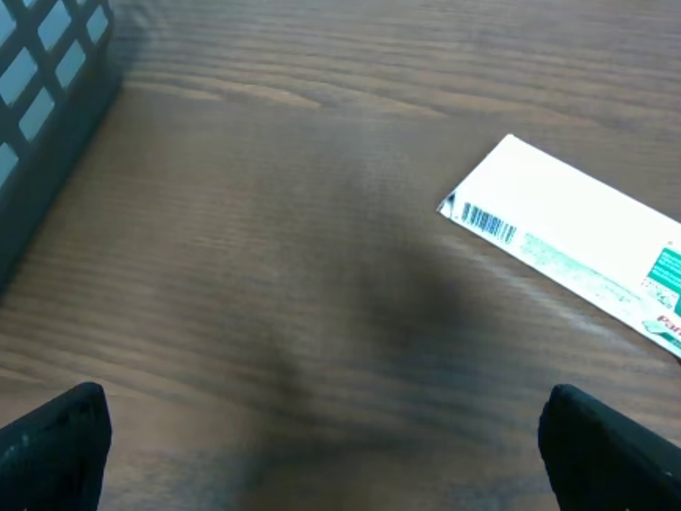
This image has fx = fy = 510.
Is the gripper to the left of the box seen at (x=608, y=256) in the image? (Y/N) Y
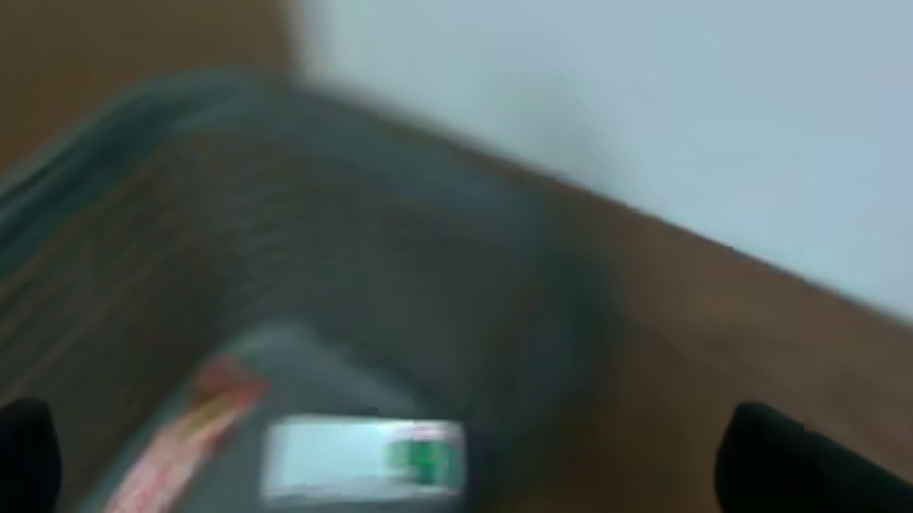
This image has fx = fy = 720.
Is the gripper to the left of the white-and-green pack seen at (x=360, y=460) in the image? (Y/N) N
